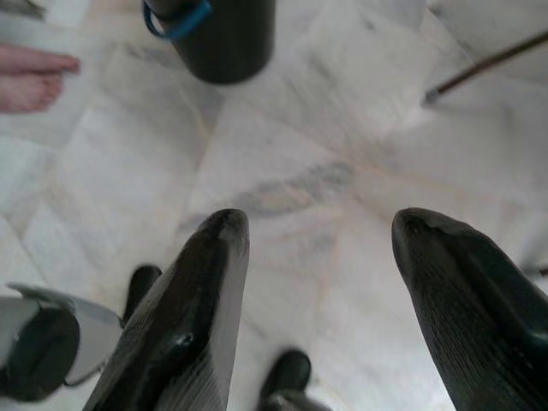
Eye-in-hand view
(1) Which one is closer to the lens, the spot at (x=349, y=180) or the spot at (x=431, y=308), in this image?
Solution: the spot at (x=431, y=308)
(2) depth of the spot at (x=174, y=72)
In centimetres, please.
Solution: about 85.6 cm
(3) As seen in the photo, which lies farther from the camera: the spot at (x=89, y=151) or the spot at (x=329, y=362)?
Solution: the spot at (x=89, y=151)
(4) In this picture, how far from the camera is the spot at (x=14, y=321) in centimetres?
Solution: about 29.4 cm
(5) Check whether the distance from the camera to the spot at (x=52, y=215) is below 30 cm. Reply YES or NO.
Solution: NO
